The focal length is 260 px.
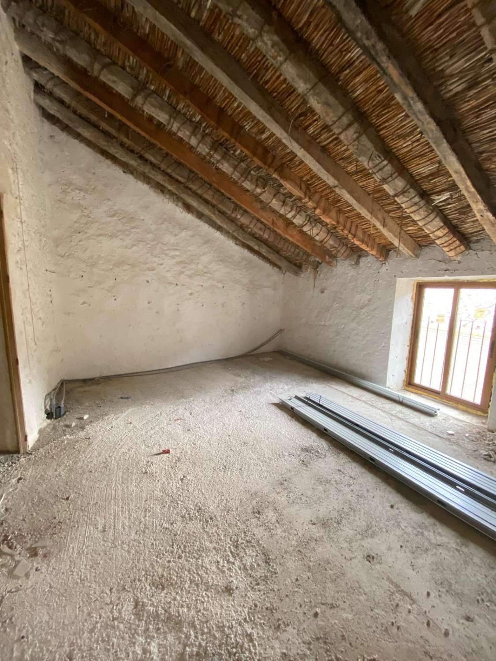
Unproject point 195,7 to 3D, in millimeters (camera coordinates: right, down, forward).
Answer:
(-278, -1727, 1408)

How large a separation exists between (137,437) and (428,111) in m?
2.94

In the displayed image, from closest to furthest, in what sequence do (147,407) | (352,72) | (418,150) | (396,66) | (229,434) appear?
(396,66) < (352,72) < (418,150) < (229,434) < (147,407)

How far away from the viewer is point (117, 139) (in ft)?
9.37

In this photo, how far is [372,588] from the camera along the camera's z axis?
3.75 ft

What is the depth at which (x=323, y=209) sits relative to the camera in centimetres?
258

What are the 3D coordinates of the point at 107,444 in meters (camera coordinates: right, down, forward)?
(-1.12, 0.91, 2.10)

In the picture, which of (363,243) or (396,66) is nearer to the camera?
(396,66)

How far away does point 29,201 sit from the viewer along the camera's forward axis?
2289 mm

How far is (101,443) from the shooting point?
2.11 meters

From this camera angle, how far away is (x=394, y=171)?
188 cm

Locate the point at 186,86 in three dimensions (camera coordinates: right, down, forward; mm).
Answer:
(-426, -1696, 1830)

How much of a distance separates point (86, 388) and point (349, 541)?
3.08 meters

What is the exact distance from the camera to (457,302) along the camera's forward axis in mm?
2926

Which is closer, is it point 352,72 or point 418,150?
point 352,72

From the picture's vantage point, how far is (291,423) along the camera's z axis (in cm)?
253

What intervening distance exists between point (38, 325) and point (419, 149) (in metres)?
3.30

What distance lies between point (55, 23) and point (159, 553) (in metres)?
3.36

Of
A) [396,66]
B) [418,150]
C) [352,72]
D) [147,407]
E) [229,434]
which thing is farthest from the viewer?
[147,407]

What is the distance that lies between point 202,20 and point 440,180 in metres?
1.84

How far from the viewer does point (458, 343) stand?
292cm

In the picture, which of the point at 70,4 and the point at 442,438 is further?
the point at 442,438

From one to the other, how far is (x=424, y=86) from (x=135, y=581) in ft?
9.19
